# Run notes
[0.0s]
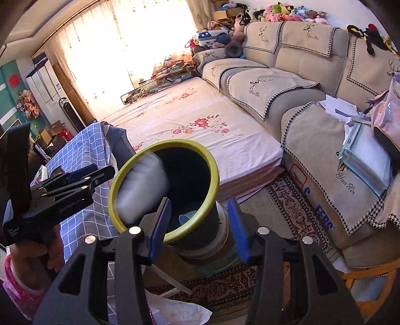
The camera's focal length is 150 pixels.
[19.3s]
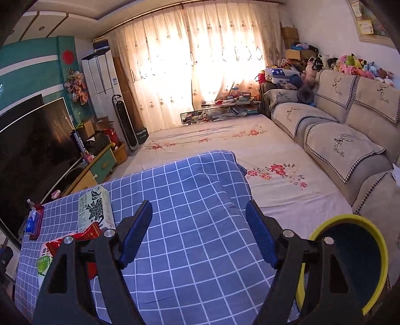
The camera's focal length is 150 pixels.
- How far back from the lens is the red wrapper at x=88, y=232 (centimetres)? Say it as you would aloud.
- Seventeen centimetres
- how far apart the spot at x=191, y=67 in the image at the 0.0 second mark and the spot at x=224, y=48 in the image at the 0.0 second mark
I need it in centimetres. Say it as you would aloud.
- Seventy-two centimetres
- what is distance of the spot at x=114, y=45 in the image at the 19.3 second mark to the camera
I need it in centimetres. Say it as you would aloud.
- One hundred seventy-nine centimetres
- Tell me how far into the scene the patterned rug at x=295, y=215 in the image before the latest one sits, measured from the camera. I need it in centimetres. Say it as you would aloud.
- Seventy-five centimetres
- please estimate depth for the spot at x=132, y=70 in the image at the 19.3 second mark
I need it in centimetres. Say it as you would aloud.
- Two hundred seventeen centimetres
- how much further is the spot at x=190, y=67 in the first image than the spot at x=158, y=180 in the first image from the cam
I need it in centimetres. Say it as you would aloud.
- One hundred eighty centimetres
